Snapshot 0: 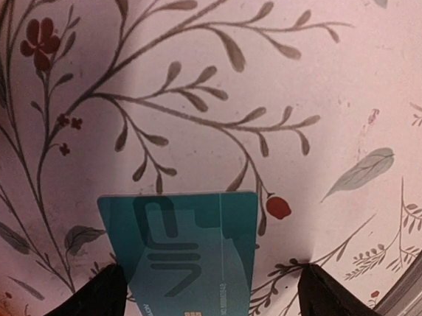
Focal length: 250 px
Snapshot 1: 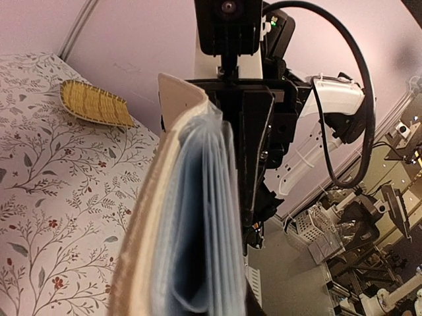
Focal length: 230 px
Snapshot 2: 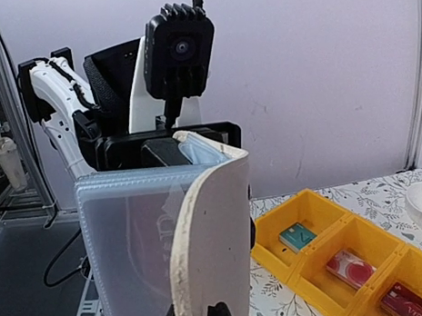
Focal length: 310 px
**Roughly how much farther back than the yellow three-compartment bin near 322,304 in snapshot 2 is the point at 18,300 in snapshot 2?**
8.8 centimeters

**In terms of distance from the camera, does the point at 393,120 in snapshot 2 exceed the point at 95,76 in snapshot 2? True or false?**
true

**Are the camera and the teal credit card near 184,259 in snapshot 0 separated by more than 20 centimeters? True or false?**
false

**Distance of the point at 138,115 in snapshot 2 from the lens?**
20.0 centimeters

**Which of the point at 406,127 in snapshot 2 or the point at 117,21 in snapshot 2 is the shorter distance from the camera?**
the point at 117,21 in snapshot 2

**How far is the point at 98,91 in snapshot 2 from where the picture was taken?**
25.0 centimeters

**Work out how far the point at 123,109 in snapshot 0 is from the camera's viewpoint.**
6.6 centimeters

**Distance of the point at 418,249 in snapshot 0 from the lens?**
9.9 centimeters

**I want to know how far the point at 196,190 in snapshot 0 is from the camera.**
7.8 centimeters

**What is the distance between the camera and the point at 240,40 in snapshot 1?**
11.4 centimeters

